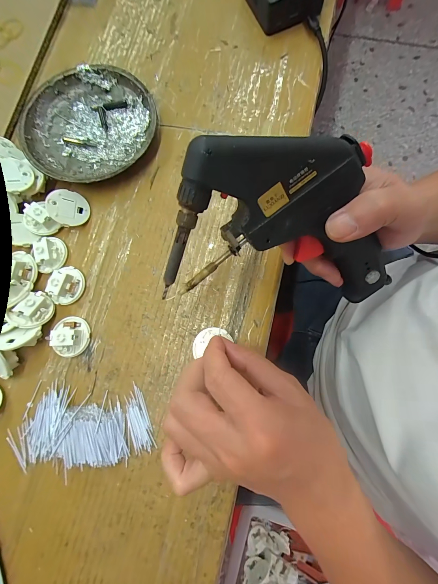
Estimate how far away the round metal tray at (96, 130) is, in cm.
27.4
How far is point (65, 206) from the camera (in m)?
0.256
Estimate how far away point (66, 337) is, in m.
0.230
